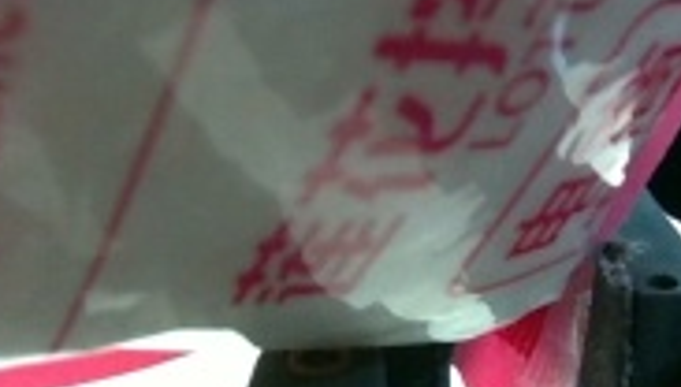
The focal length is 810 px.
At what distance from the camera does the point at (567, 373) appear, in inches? roughly 3.4 inches
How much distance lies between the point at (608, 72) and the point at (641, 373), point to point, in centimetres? roughly 3.3 centimetres
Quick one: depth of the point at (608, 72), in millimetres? roughly 55 millimetres
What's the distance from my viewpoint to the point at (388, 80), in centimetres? roughly 4.9 centimetres
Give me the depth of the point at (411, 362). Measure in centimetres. roughly 7.8 centimetres
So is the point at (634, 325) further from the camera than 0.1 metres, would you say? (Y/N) N
